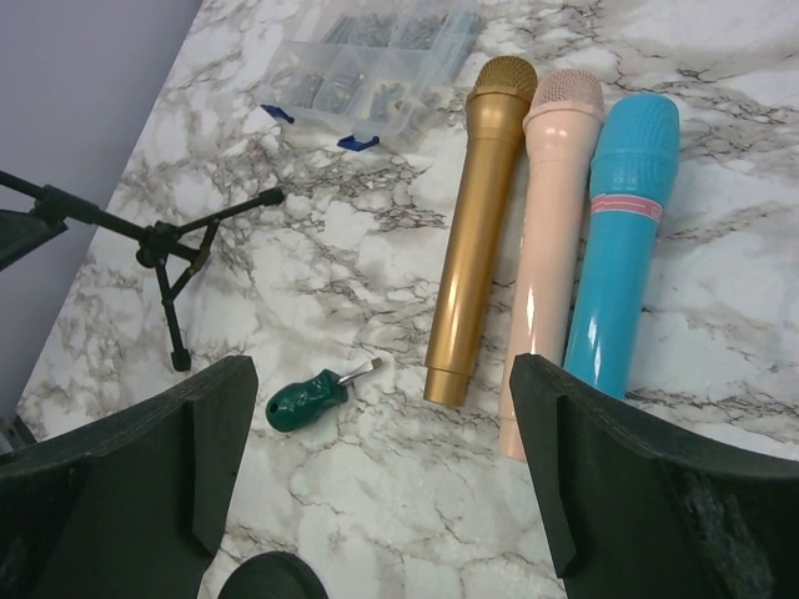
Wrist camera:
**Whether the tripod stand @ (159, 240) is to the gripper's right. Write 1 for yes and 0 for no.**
0

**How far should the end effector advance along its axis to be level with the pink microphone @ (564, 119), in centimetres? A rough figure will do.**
Roughly 18 centimetres.

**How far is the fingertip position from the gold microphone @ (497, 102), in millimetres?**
233 millimetres away.

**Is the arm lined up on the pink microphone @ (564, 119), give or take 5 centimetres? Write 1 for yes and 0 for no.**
0

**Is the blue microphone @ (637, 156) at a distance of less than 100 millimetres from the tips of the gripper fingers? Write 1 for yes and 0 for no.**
0

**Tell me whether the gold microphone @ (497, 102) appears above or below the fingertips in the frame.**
In the frame, the gold microphone @ (497, 102) is above the fingertips.

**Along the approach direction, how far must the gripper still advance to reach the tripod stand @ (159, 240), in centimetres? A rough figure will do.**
26 centimetres more.

